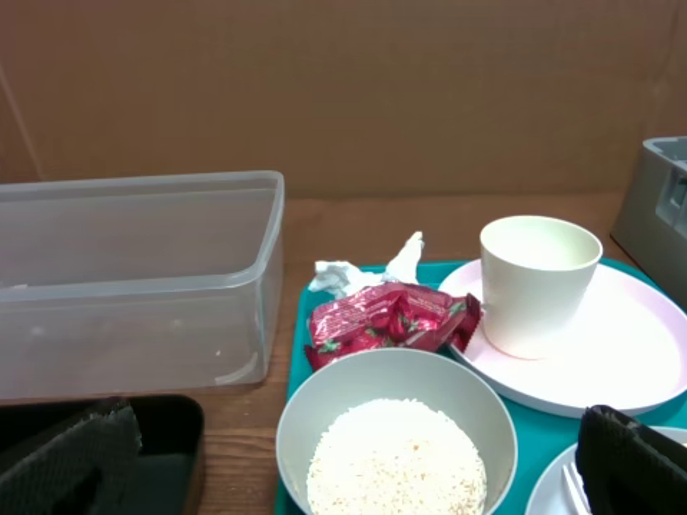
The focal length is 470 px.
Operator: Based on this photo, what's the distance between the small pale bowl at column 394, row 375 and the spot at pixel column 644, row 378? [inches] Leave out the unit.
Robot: 6.9
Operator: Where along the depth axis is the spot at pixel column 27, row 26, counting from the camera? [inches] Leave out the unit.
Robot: 22.4
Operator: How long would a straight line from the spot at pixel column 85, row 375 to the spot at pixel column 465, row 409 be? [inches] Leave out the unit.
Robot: 9.8
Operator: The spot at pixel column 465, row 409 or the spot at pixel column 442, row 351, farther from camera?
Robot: spot at pixel column 442, row 351
